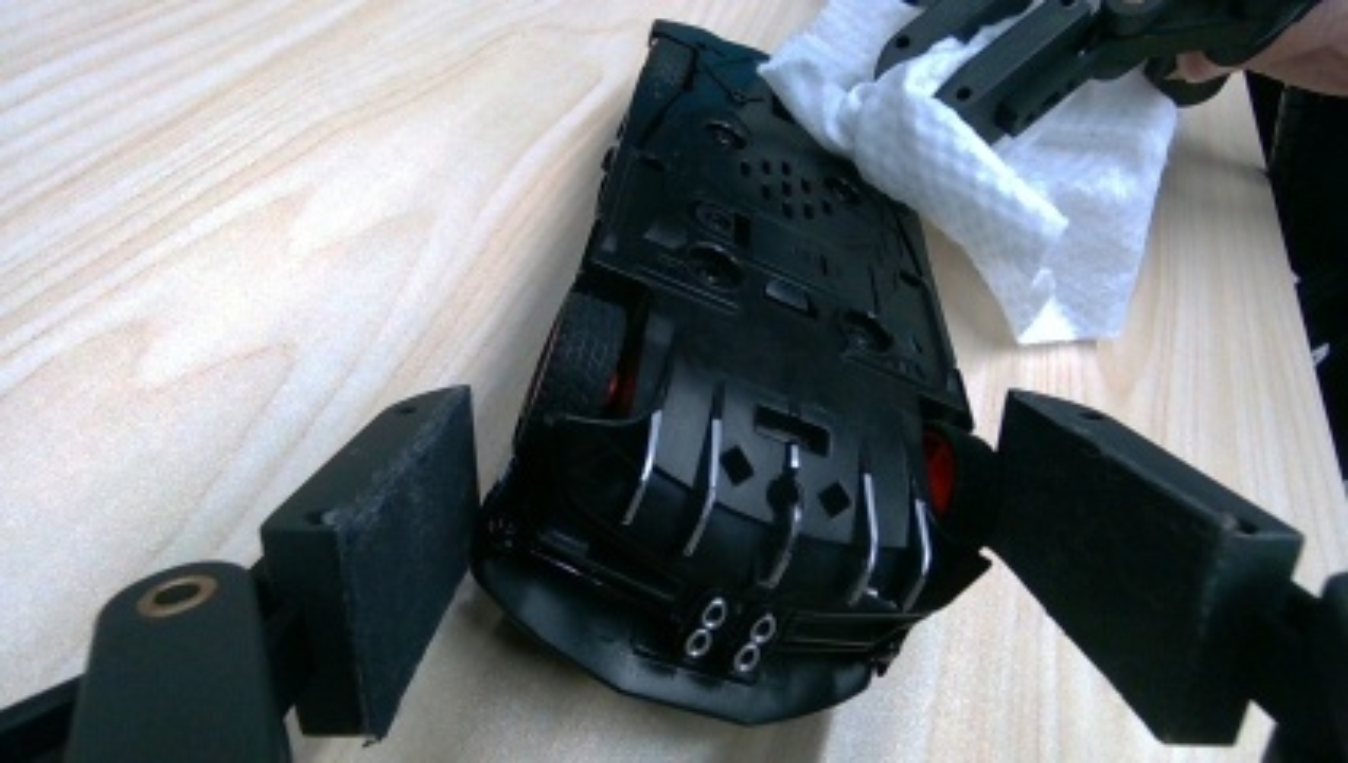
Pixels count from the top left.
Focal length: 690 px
Operator: Which is the more distant of the white tissue and the small black toy car at pixel (x=723, y=545)? Tell me briefly.
Robot: That's the white tissue.
Operator: The small black toy car at pixel (x=723, y=545): how wide (meters)? Tell me briefly.
Robot: 0.055 m, roughly.
